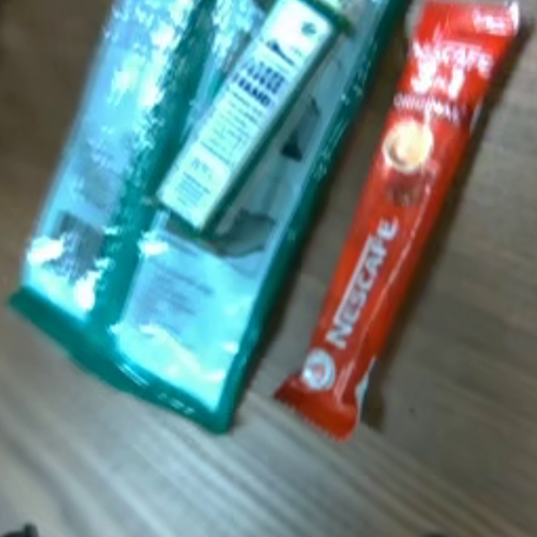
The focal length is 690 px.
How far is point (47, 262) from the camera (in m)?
0.33
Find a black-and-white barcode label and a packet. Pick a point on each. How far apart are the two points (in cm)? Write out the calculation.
Black-and-white barcode label: at (291, 38), depth ~ 22.5 cm
Packet: at (470, 30), depth ~ 22.2 cm
Gap in the image plane ~ 5.8 cm
Depth gap = 22.5 - 22.2 = 0.3 cm
Distance = sqrt(gap in the image plane**2 + depth gap**2) = sqrt(5.8**2 + 0.3**2) = 5.8 cm
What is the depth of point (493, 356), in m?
0.22
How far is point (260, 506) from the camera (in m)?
0.28
